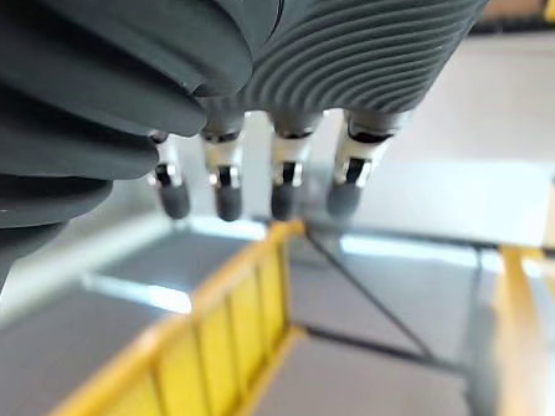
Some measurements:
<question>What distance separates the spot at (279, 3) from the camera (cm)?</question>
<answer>7.2 cm</answer>
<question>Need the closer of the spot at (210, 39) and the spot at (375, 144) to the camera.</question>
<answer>the spot at (210, 39)</answer>
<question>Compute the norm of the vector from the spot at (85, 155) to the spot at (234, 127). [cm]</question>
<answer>7.3 cm</answer>
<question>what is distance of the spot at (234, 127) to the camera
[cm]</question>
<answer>13.5 cm</answer>
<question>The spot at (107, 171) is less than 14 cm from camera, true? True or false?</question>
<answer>true</answer>
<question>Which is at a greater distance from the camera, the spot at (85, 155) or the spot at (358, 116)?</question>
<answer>the spot at (358, 116)</answer>
